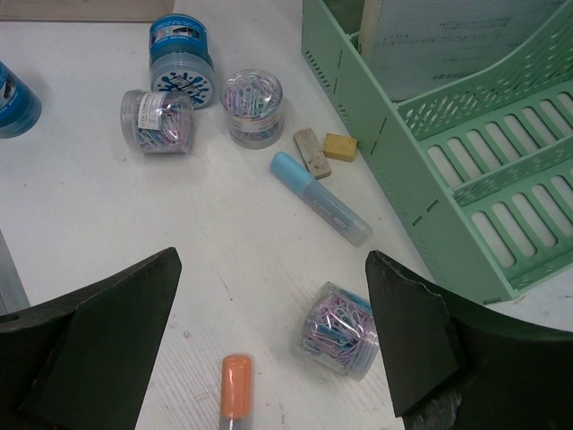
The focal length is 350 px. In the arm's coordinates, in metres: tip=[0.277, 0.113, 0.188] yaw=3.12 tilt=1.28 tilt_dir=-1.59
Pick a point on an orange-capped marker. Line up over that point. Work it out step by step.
Orange-capped marker: pixel (237, 366)
Spot straight below the gripper: (277, 313)
Error right in the image ≈ -0.030 m
Error up in the image ≈ -0.044 m
Image right, in the arm's axes = (cos(yaw), sin(yaw)) = (cos(3.12), sin(3.12)) = (-1.000, 0.022)
Image up, in the arm's axes = (-sin(yaw), cos(yaw)) = (-0.022, -1.000)
Move = error right × image right + error up × image up = -0.030 × (-1.000, 0.022) + (-0.044) × (-0.022, -1.000) = (0.031, 0.043) m
Target = tip + move = (0.277, 0.113) + (0.031, 0.043) = (0.308, 0.156) m
Distance to move = √(0.031² + 0.043²) = 0.053 m
Already lined up (within 0.02 m)? 0.053 ≥ 0.02, so no
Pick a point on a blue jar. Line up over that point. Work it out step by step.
Blue jar: pixel (180, 58)
Spot straight below the gripper: (277, 313)
Error right in the image ≈ -0.095 m
Error up in the image ≈ 0.224 m
Image right, in the arm's axes = (cos(yaw), sin(yaw)) = (cos(3.12), sin(3.12)) = (-1.000, 0.022)
Image up, in the arm's axes = (-sin(yaw), cos(yaw)) = (-0.022, -1.000)
Move = error right × image right + error up × image up = -0.095 × (-1.000, 0.022) + 0.224 × (-0.022, -1.000) = (0.090, -0.226) m
Target = tip + move = (0.277, 0.113) + (0.090, -0.226) = (0.367, -0.113) m
Distance to move = √(0.090² + (-0.226)²) = 0.243 m
Already lined up (within 0.02 m)? 0.243 ≥ 0.02, so no
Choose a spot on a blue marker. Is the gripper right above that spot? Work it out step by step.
Blue marker: pixel (291, 174)
Spot straight below the gripper: (277, 313)
Error right in the image ≈ 0.012 m
Error up in the image ≈ 0.126 m
Image right, in the arm's axes = (cos(yaw), sin(yaw)) = (cos(3.12), sin(3.12)) = (-1.000, 0.022)
Image up, in the arm's axes = (-sin(yaw), cos(yaw)) = (-0.022, -1.000)
Move = error right × image right + error up × image up = 0.012 × (-1.000, 0.022) + 0.126 × (-0.022, -1.000) = (-0.015, -0.126) m
Target = tip + move = (0.277, 0.113) + (-0.015, -0.126) = (0.262, -0.013) m
Distance to move = √((-0.015)² + (-0.126)²) = 0.127 m
Lined up (within 0.02 m)? 0.127 ≥ 0.02, so no
